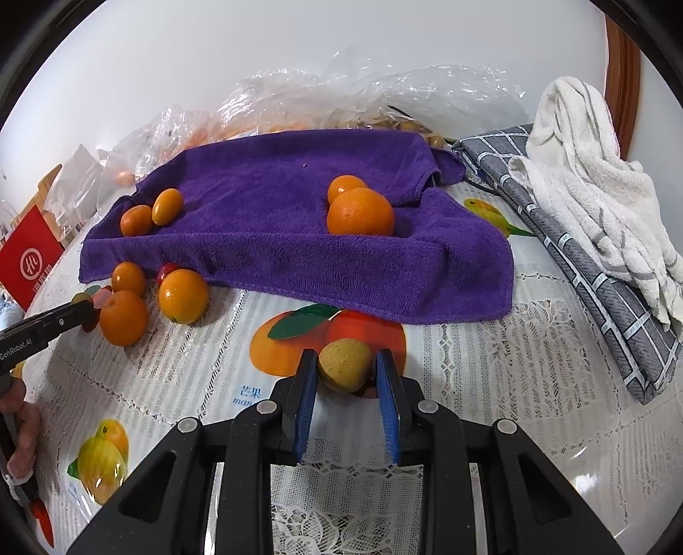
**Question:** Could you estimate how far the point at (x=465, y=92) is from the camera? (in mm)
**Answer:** Its depth is about 215 millimeters.

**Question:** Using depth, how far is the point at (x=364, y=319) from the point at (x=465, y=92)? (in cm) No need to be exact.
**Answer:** ~28 centimeters

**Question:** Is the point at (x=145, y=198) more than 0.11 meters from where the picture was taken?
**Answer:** Yes

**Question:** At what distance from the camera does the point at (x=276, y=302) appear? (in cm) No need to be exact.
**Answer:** Estimated at 15 centimeters.

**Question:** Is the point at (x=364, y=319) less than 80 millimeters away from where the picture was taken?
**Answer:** No

